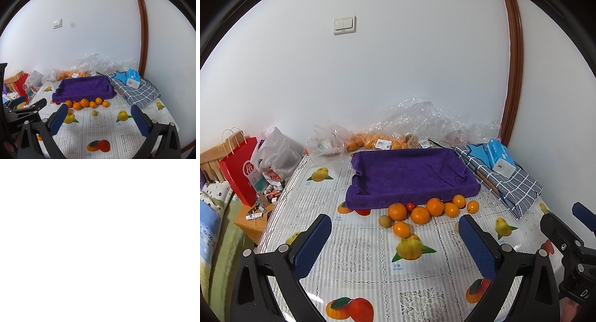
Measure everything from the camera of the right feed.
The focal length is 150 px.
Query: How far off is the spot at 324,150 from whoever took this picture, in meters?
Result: 0.422 m
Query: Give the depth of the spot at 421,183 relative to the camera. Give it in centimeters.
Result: 42.6 cm
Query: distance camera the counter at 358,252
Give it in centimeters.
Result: 25.7 cm
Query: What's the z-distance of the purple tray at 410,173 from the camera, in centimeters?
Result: 46.0 cm
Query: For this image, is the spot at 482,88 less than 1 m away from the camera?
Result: Yep
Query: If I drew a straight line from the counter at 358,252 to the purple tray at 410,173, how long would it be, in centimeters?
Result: 27.7 cm
